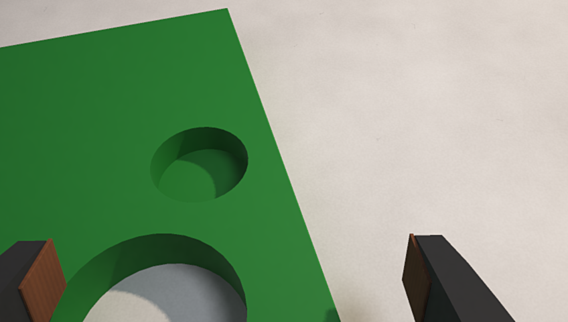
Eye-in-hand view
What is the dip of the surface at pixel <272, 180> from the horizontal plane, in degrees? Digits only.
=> 0
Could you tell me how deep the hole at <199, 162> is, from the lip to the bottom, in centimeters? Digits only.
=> 1.1
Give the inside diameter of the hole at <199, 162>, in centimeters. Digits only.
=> 3.0
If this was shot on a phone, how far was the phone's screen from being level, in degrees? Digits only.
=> 40
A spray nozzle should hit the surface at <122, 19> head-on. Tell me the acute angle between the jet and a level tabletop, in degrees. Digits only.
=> 90
